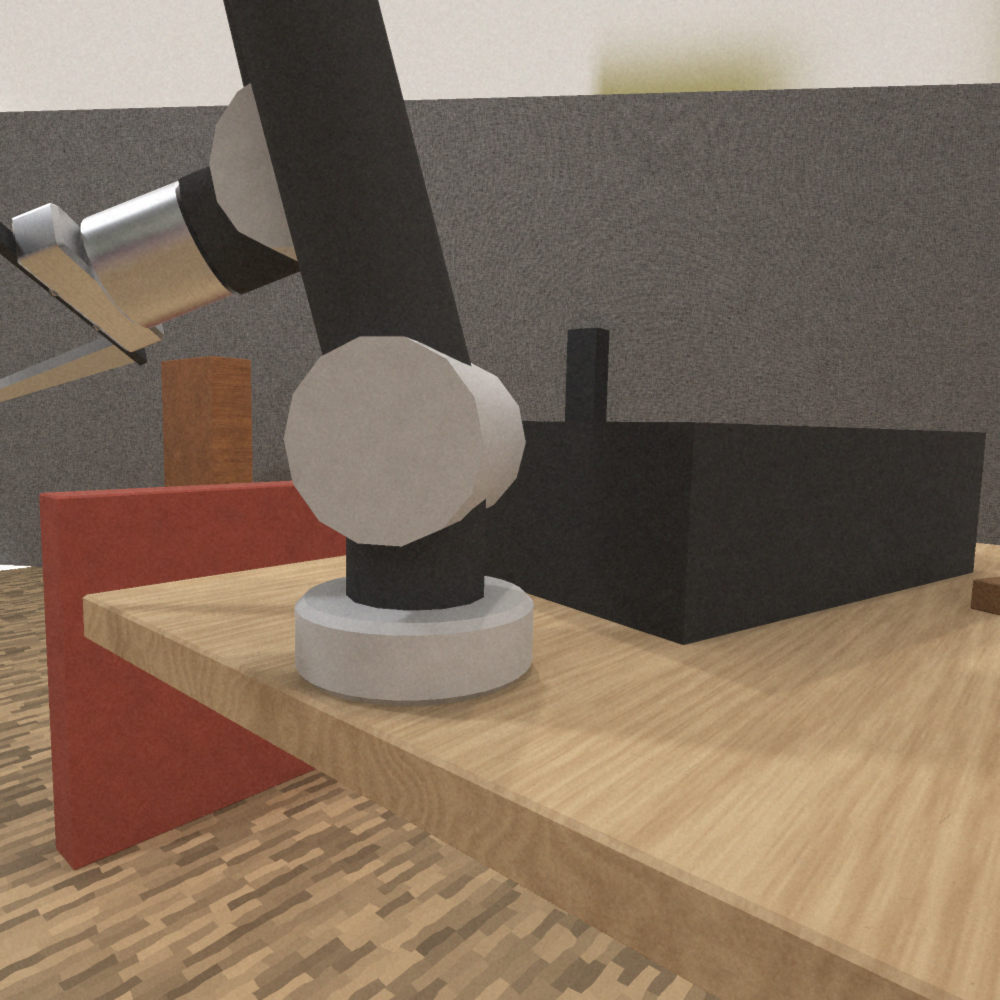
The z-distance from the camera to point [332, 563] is 22.6 inches.
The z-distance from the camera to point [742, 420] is 137.5 inches.
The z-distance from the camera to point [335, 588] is 13.3 inches.
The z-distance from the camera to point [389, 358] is 10.9 inches.
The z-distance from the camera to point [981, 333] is 131.2 inches.
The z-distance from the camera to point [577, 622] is 16.3 inches.
